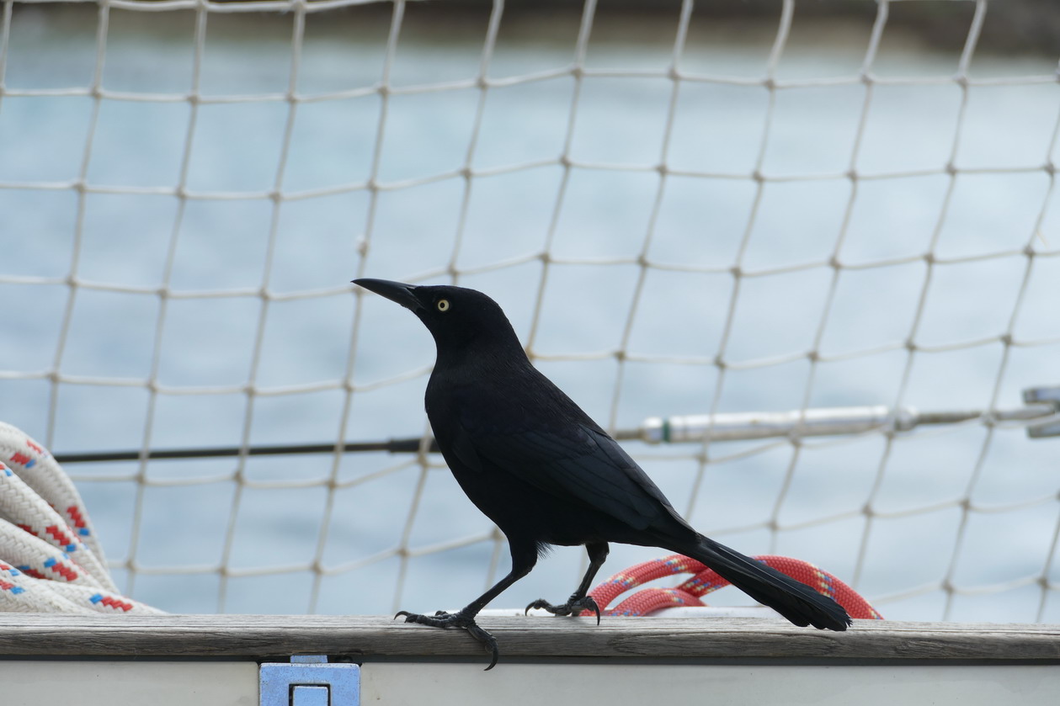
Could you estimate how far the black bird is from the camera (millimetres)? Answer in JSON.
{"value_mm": 711}
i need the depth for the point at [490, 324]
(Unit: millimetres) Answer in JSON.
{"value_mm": 763}
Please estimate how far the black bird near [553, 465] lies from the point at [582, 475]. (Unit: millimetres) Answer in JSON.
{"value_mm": 13}
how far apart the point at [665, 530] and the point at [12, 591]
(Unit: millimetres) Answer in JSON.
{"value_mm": 274}
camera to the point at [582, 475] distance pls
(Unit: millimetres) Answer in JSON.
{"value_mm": 708}
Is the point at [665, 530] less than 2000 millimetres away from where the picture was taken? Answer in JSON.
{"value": true}
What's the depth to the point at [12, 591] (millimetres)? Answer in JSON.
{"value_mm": 721}
